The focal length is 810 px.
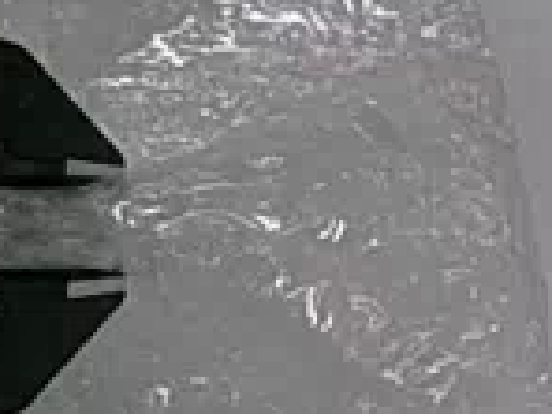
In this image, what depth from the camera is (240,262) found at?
0.229 m

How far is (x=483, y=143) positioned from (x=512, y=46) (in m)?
0.077

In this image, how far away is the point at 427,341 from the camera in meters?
0.240

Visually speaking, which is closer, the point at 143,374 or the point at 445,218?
the point at 143,374

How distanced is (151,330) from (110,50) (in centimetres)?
8.3

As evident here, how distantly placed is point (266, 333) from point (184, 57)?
0.086 meters

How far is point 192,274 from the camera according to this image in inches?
8.83

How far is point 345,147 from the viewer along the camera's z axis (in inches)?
9.91

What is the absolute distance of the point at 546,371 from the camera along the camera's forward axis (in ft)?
0.818

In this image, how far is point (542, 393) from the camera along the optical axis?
0.812 ft

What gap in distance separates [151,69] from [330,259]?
7.6cm

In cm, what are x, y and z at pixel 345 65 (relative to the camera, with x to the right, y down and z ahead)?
(2.3, -4.6, 26.2)

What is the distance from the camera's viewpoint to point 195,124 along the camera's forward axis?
0.243 meters

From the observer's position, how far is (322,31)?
26.5 cm

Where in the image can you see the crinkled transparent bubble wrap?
(337, 132)

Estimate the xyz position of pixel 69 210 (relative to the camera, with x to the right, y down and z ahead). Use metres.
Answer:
(-0.052, 0.001, 0.225)
